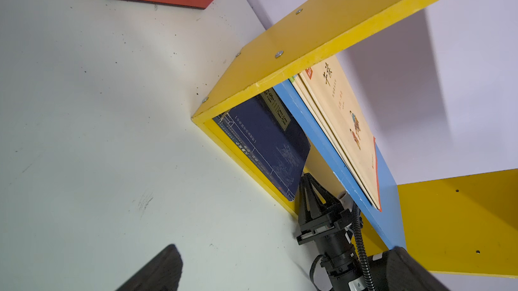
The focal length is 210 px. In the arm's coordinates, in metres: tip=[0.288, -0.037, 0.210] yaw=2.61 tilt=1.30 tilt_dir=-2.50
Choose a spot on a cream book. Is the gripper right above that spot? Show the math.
Cream book: at (321, 85)
Spot straight below the gripper: (108, 275)
Gap right in the image ≈ 0.092 m
Gap up in the image ≈ 0.190 m
Image right, in the arm's axes = (cos(yaw), sin(yaw)) = (cos(2.61), sin(2.61)) = (-0.862, 0.507)
Image up, in the arm's axes = (-sin(yaw), cos(yaw)) = (-0.507, -0.862)
Move = gap right × image right + gap up × image up = 0.092 × (-0.862, 0.507) + 0.190 × (-0.507, -0.862) = (-0.176, -0.117) m
New position = tip + move = (0.288, -0.037) + (-0.176, -0.117) = (0.112, -0.154) m
Distance to move = √((-0.176)² + (-0.117)²) = 0.211 m
Lined up (within 0.02 m)? 0.211 ≥ 0.02, so no
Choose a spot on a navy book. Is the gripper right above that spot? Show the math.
Navy book: at (260, 125)
Spot straight below the gripper: (108, 275)
Gap right in the image ≈ 0.113 m
Gap up in the image ≈ 0.196 m
Image right, in the arm's axes = (cos(yaw), sin(yaw)) = (cos(2.61), sin(2.61)) = (-0.862, 0.507)
Image up, in the arm's axes = (-sin(yaw), cos(yaw)) = (-0.507, -0.862)
Move = gap right × image right + gap up × image up = 0.113 × (-0.862, 0.507) + 0.196 × (-0.507, -0.862) = (-0.197, -0.112) m
New position = tip + move = (0.288, -0.037) + (-0.197, -0.112) = (0.091, -0.149) m
Distance to move = √((-0.197)² + (-0.112)²) = 0.227 m
Lined up (within 0.02 m)? 0.227 ≥ 0.02, so no
